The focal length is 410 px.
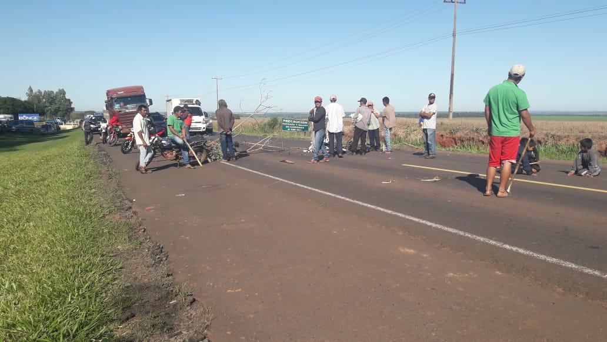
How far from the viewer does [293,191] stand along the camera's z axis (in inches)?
327

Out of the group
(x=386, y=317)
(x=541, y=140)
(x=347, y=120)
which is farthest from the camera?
(x=347, y=120)

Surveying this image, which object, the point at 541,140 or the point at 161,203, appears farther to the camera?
the point at 541,140

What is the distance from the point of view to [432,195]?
7500mm

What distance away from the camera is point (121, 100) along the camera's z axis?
85.6ft

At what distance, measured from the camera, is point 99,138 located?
3388cm

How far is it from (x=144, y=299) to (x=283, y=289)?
1225 millimetres

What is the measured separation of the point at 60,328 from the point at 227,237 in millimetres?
2508

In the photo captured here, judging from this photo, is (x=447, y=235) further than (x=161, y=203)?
No

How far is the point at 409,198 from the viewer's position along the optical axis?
7.26 metres

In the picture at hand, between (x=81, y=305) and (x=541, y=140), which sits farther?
(x=541, y=140)

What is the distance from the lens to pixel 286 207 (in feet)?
22.6

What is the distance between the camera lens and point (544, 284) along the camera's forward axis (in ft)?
12.1

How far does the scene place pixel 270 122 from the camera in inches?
1415

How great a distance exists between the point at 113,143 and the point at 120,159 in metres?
8.39

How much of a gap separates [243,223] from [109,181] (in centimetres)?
559

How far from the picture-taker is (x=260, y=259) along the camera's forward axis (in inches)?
178

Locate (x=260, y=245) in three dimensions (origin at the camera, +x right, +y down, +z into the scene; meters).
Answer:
(-0.52, 0.91, 5.01)

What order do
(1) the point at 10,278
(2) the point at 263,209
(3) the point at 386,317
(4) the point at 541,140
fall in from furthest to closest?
(4) the point at 541,140, (2) the point at 263,209, (1) the point at 10,278, (3) the point at 386,317

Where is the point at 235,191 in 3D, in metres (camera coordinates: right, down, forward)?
(-1.40, 0.43, 8.44)

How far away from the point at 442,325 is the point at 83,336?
2.62 metres

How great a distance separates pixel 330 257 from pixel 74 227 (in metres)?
3.47

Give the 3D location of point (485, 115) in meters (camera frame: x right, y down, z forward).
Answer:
(3.23, -0.98, 7.25)
